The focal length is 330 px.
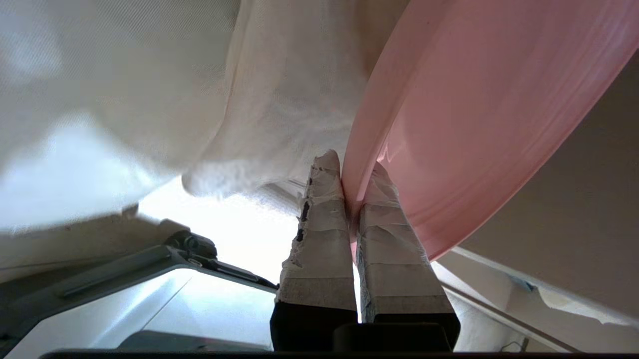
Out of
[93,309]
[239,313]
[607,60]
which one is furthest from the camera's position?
[239,313]

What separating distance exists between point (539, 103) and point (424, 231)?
0.105m

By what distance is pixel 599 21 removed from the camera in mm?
165

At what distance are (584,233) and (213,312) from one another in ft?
1.497

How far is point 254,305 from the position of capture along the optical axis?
51.6 cm

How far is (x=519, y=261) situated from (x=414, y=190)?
0.515 feet

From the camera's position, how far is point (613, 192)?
10.13 inches

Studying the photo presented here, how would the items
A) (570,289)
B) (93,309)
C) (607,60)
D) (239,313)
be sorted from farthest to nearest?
(239,313)
(93,309)
(570,289)
(607,60)

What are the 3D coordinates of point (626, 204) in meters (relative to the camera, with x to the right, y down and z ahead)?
(0.239, 0.016, 0.250)

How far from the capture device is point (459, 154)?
0.201 meters

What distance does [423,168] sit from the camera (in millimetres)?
190

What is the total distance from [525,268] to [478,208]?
110 mm

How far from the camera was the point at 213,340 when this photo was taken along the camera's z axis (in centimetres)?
48.8

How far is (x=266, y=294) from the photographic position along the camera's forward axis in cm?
51.7

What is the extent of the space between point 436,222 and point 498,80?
91mm

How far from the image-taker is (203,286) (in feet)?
1.473

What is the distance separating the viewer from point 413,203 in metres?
0.196

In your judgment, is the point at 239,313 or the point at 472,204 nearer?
the point at 472,204

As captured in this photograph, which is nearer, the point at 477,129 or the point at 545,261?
the point at 477,129

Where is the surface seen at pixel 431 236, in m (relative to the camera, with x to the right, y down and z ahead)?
(0.069, 0.033, 0.202)

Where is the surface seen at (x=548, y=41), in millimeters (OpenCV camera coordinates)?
(122, -77, 171)

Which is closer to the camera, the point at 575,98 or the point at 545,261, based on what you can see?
the point at 575,98

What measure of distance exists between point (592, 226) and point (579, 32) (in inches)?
6.62
